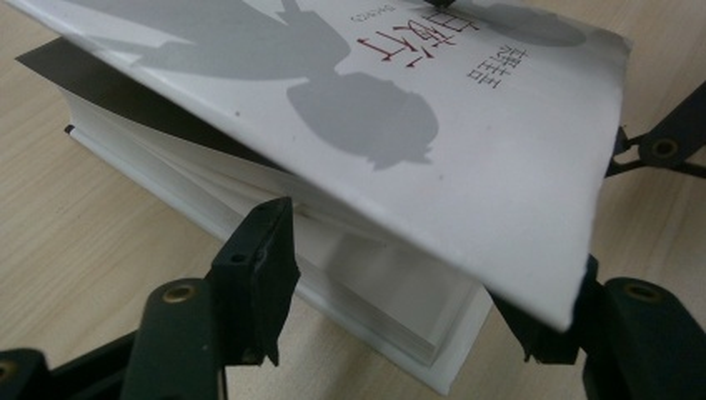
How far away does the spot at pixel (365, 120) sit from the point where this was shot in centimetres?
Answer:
~7 centimetres
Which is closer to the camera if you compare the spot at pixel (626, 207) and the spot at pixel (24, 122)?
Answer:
the spot at pixel (626, 207)
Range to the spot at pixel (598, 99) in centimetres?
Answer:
~8 centimetres
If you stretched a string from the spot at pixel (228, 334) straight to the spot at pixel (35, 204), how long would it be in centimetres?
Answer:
~16 centimetres
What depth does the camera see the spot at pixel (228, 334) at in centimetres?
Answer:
~7 centimetres
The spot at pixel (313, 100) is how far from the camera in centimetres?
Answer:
~7 centimetres
